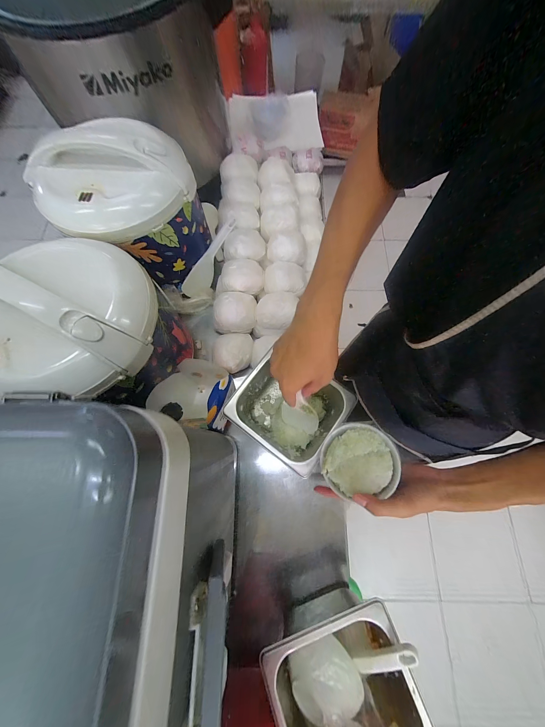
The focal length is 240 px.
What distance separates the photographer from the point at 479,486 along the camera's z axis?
0.29 metres

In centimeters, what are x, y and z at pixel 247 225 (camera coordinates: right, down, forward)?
(-5.6, -31.1, 53.9)

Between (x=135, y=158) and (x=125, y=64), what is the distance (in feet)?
0.59

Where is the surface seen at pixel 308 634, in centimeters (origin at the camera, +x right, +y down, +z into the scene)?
(4.5, 34.3, 30.2)

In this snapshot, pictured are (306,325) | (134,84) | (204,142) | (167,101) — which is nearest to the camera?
(306,325)

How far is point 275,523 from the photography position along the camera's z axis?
59.2 cm

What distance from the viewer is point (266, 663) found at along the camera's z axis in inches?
11.77

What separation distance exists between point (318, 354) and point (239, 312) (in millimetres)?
259

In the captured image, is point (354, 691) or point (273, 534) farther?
point (273, 534)

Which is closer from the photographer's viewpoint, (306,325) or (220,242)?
(306,325)

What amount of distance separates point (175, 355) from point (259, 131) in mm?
806

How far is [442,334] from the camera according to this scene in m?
0.27

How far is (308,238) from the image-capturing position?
0.58 metres

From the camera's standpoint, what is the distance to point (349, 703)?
11.09 inches

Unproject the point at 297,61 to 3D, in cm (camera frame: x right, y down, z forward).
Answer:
(18.6, -221.8, 175.5)

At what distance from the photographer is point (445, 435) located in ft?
1.35

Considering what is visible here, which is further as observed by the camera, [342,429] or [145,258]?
[145,258]

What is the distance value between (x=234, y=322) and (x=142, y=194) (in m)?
0.26

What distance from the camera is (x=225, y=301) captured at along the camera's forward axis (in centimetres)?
47.2

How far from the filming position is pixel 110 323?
291 mm

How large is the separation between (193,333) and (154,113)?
1.414ft

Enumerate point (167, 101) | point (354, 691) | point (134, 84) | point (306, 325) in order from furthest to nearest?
point (167, 101) → point (134, 84) → point (354, 691) → point (306, 325)

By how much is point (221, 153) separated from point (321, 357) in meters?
0.68
